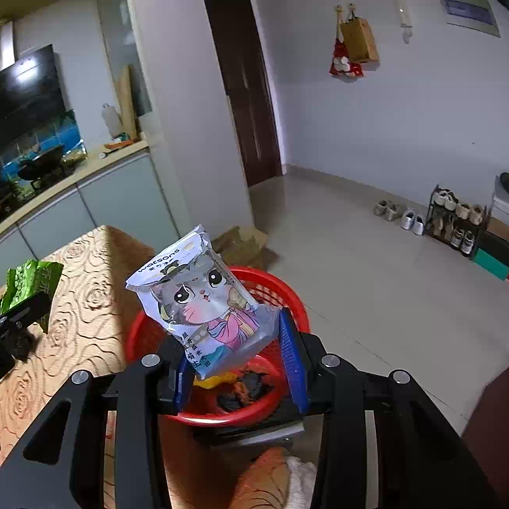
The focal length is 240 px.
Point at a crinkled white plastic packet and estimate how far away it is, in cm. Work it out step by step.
Position in the image: (204, 302)
Opposite edges: (170, 334), (236, 277)
Size in the image = sqrt((236 - 170)^2 + (334 - 277)^2) = 87 px
True size ≈ 3.5 cm
Depth = focal length * true size / size in the image = 240 * 3.5 / 87 = 9.7 cm
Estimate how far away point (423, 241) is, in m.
1.19
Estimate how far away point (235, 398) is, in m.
0.30
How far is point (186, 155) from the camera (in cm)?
87.1
